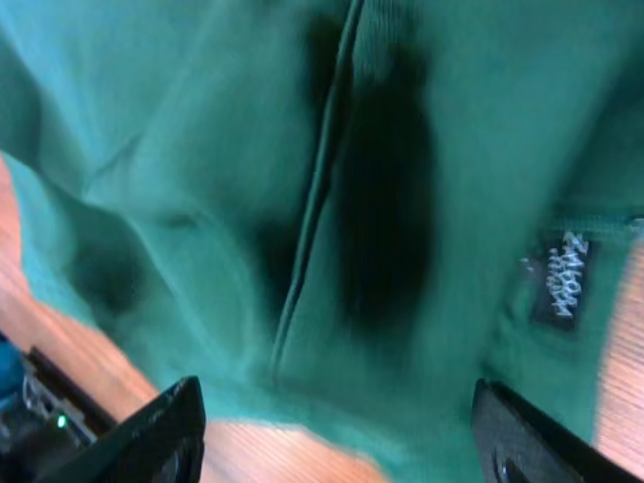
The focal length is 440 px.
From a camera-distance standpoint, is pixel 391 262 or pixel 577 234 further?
pixel 391 262

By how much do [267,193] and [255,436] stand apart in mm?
224

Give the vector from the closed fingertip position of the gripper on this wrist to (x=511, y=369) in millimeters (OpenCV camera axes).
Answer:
(63, 12, 58)

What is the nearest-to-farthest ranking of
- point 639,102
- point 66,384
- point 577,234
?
point 639,102, point 577,234, point 66,384

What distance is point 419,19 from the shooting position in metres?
0.121

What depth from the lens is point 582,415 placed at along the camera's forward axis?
0.148 meters

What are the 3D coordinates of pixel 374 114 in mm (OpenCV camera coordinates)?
(17, -41, 139)

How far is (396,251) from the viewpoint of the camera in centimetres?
15.2

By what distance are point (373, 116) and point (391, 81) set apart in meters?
0.012

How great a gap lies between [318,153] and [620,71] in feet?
0.288

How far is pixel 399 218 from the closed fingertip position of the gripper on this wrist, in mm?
71

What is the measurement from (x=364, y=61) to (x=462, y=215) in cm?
5.7

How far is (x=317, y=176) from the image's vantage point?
0.149 m

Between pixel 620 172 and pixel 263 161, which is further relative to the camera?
pixel 263 161

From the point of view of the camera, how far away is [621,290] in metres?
0.126

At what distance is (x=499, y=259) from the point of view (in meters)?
0.136

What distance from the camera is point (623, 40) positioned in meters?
0.096

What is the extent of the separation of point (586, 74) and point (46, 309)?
0.568 m

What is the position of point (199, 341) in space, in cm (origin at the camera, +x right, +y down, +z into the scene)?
(-7.1, 5.8, 25.8)

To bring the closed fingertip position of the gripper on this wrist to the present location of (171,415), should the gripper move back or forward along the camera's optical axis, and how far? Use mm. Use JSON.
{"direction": "back", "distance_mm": 18}

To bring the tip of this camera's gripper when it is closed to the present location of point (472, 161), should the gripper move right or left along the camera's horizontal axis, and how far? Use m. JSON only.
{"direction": "right", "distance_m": 0.039}

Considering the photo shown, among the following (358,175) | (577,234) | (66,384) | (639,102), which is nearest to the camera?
(639,102)

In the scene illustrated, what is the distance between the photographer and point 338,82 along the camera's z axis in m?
0.139

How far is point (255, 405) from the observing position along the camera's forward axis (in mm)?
243

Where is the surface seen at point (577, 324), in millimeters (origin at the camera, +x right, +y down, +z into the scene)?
(83, 27, 136)

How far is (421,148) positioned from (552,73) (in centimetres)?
4.2

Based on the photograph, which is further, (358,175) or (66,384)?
(66,384)
